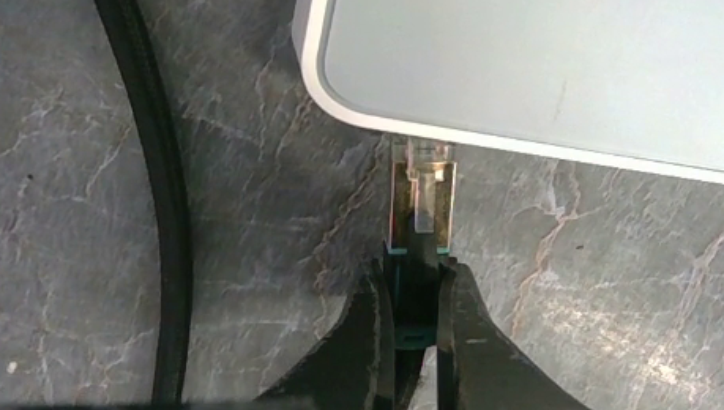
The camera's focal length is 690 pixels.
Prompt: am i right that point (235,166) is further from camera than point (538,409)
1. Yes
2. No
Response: 1

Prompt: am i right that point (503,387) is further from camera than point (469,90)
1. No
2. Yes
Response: 1

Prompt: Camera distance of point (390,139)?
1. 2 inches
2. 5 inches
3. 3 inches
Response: 2

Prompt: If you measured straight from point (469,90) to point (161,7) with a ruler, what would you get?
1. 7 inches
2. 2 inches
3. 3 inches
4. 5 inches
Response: 2

